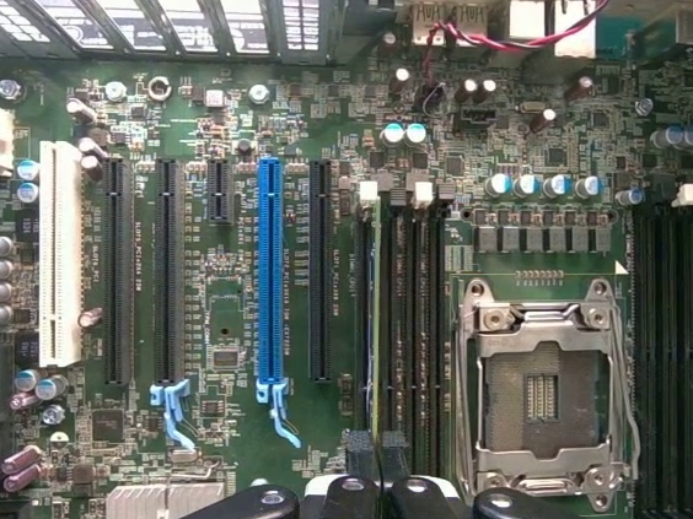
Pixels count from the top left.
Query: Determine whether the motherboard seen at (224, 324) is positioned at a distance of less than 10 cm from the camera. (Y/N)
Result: N.
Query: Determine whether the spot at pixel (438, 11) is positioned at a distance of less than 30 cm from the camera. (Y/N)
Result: Y.
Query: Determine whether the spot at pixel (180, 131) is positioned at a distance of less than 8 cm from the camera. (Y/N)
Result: N.
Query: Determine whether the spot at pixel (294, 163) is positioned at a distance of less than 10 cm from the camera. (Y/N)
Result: N.
